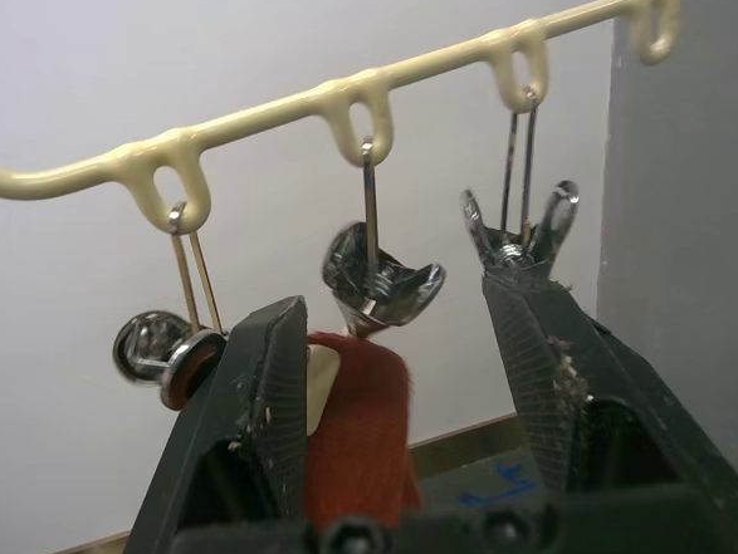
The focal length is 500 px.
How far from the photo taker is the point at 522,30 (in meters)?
0.136

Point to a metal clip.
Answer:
(380, 282)

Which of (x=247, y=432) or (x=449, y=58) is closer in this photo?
(x=247, y=432)

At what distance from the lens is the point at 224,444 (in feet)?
0.212

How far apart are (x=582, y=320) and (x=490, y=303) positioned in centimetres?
3.7

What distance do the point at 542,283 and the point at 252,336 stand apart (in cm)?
5.1

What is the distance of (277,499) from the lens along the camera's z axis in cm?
7.1

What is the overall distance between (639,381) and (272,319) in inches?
2.28

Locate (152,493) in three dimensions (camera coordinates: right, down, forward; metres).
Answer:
(-0.028, 0.028, 0.064)

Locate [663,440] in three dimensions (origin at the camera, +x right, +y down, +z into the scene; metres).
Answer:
(0.036, 0.020, 0.061)

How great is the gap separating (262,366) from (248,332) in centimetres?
1.0

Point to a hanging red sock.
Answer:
(356, 426)

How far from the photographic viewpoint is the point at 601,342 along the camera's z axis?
2.82 inches

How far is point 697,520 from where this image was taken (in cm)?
5.1

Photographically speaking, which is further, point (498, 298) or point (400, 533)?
point (498, 298)

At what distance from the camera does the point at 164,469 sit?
0.066 meters

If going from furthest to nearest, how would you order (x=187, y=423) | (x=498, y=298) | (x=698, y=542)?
(x=498, y=298)
(x=187, y=423)
(x=698, y=542)

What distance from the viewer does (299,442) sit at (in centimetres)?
8.7

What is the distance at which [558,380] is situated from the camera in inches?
2.71
